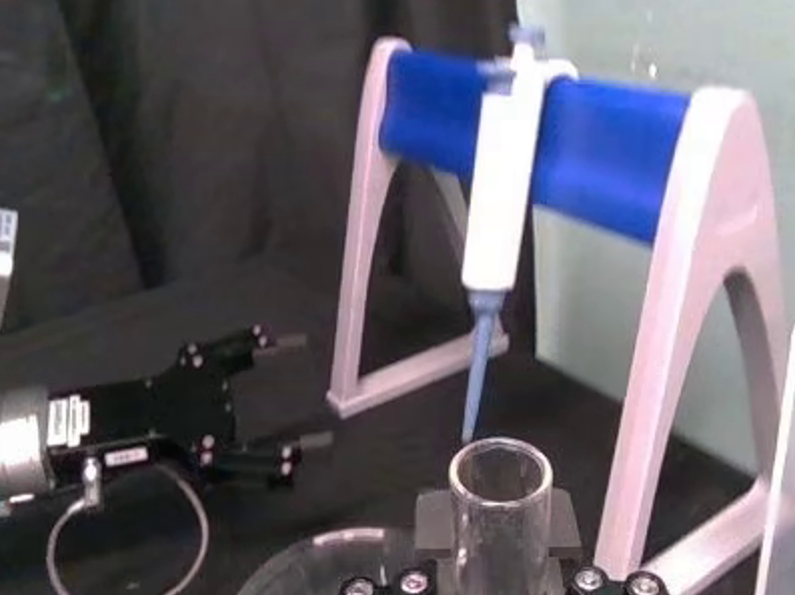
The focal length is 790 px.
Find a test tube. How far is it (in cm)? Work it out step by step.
Position in the image: (499, 477)
Opposite edges: (455, 556), (547, 556)
Apparent size = 547 - 455 = 92 px
Physical size ~ 1.6 cm
Depth = focal length * physical size / apparent size = 790 * 1.6 / 92 = 13.7 cm
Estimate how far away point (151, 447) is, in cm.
42.6
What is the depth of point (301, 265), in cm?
88.0
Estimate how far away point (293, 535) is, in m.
0.501
